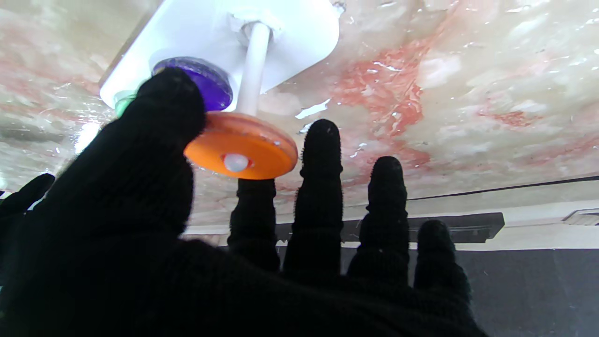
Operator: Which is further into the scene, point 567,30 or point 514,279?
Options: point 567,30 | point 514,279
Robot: point 514,279
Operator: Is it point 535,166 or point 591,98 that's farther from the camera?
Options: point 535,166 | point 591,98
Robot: point 535,166
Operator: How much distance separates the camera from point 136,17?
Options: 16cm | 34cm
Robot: 16cm
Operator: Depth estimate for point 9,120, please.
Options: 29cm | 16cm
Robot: 29cm
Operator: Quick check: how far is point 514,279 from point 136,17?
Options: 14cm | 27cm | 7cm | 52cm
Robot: 52cm
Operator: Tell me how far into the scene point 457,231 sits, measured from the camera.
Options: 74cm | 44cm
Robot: 44cm
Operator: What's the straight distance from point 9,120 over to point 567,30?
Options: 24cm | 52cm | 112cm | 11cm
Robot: 52cm
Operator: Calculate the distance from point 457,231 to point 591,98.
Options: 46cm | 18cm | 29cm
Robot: 29cm
